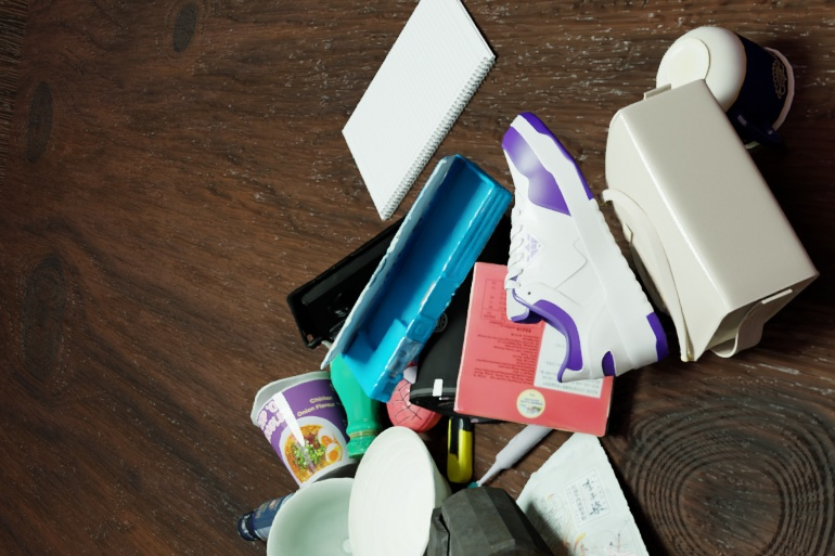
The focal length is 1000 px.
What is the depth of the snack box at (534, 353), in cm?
92.4
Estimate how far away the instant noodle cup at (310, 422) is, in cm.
121.8
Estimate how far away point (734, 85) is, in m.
0.76
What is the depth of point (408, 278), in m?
0.93
